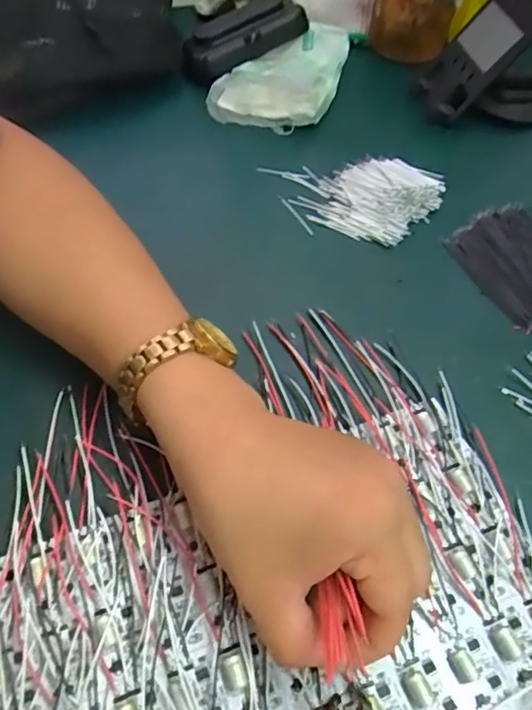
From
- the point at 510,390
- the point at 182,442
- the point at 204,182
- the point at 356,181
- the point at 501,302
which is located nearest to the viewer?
the point at 182,442

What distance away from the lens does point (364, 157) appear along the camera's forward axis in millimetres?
411

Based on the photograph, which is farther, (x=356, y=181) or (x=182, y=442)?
(x=356, y=181)

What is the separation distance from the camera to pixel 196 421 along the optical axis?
0.223 metres

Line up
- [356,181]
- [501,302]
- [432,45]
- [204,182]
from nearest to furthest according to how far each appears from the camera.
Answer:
1. [501,302]
2. [356,181]
3. [204,182]
4. [432,45]

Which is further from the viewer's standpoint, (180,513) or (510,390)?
(510,390)

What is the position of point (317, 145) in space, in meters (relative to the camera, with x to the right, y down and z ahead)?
(0.040, -0.164, 0.437)

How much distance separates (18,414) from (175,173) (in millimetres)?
238

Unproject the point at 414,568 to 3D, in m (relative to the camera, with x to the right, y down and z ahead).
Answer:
(0.055, 0.078, 0.205)

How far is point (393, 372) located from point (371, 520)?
137 millimetres

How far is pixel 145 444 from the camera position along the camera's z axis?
284 mm

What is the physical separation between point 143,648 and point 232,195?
321 mm

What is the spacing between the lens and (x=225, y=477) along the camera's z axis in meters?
0.209

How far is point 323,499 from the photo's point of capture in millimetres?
195

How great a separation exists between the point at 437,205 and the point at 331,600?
292 millimetres

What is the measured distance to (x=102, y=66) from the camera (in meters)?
0.446

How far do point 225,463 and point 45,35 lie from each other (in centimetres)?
41.3

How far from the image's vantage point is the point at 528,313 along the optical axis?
343 millimetres

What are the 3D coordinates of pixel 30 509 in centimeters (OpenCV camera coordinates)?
(-10.8, 7.1, 26.0)

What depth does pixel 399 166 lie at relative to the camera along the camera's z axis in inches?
16.27

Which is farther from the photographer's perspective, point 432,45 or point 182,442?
point 432,45

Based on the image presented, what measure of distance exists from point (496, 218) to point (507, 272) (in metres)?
0.054

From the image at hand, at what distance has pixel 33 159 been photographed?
311 mm
